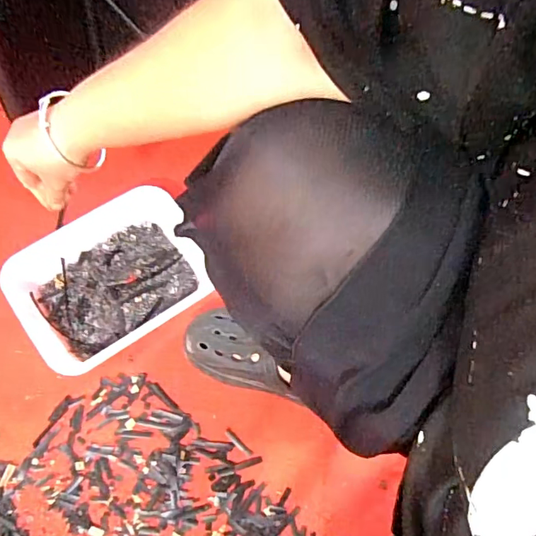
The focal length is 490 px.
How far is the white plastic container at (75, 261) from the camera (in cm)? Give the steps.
Opposite edges: (13, 314), (182, 212)
True size: about 31.1 cm
Apparent size = sqrt((182 - 13)^2 + (314 - 212)^2) = 197 px
Distance from the camera = focal length * true size / apparent size = 490 * 31.1 / 197 = 77.4 cm
